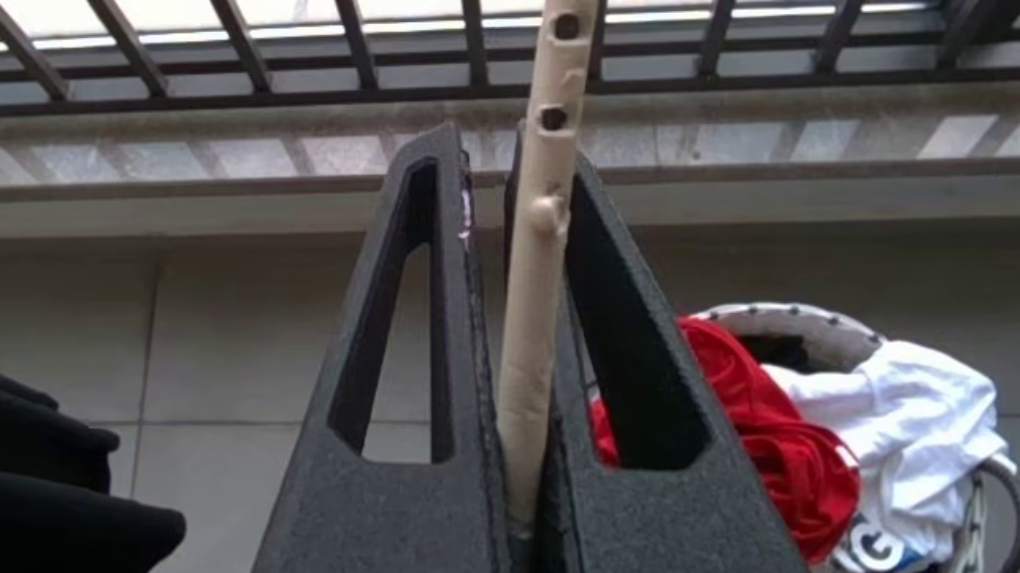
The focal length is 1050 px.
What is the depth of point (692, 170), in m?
1.183
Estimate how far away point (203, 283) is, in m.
1.484
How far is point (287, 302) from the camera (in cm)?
146.2
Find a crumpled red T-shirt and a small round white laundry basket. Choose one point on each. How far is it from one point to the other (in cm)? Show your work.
Crumpled red T-shirt: at (782, 418), depth ≈ 97.6 cm
Small round white laundry basket: at (963, 551), depth ≈ 94.0 cm
Gap across the image ≈ 19.0 cm
Depth gap = 97.6 − 94.0 = 3.6 cm
Total distance = √(gap across the image² + depth gap²) = √(19.0² + 3.6²) = 19.3 cm
